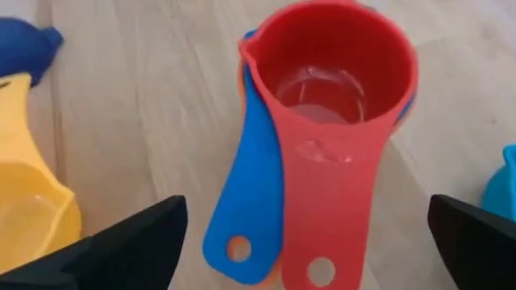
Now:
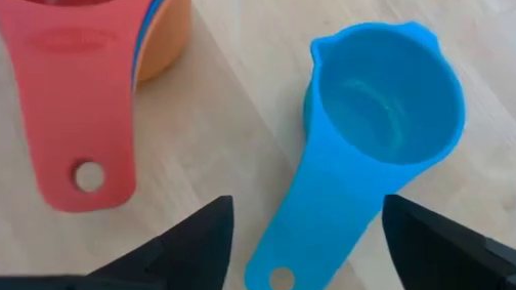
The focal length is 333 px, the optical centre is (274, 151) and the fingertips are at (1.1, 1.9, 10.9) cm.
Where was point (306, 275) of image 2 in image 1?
out of view
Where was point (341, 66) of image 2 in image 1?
out of view
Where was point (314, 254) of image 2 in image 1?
out of view
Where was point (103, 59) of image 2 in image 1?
[353, 172]
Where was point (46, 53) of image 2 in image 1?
[311, 163]
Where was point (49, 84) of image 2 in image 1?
[311, 189]
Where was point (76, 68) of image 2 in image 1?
[332, 177]
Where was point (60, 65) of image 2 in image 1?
[321, 173]
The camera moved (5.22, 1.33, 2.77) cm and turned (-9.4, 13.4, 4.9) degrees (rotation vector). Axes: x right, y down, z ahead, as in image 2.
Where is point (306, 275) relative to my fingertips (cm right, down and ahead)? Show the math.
Same point in image 1: out of view, so can't triangulate
Estimated depth ≈ 11.5 cm
Right of the camera = (x - centre x) * depth / focal length = (306 - 274) * 11.5 / 333 = 1.1 cm
Down from the camera = (y - centre y) * depth / focal length = (275 - 151) * 11.5 / 333 = 4.3 cm
Offset = (right, down, depth) - fingertips = (1.1, 4.3, 11.5) - (1.1, 1.9, 10.9) = (0.0, 2.4, 0.6) cm
Between the fingers? no
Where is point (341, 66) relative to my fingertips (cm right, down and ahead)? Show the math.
Same point in image 1: out of view, so can't triangulate
Estimated depth ≈ 16.4 cm
Right of the camera = (x - centre x) * depth / focal length = (341 - 274) * 16.4 / 333 = 3.3 cm
Down from the camera = (y - centre y) * depth / focal length = (66 - 151) * 16.4 / 333 = -4.2 cm
Offset = (right, down, depth) - fingertips = (3.3, -4.2, 16.4) - (1.1, 1.9, 10.9) = (2.2, -6.1, 5.5) cm
Between the fingers? no
